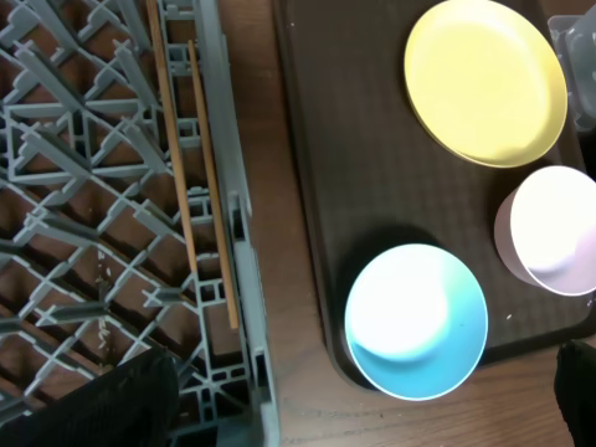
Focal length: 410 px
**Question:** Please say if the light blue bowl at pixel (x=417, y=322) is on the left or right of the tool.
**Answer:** Right

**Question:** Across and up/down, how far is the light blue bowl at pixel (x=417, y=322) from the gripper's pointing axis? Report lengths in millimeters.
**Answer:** 52 millimeters to the right; 165 millimeters down

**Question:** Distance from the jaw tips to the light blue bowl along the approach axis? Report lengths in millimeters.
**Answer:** 214 millimeters

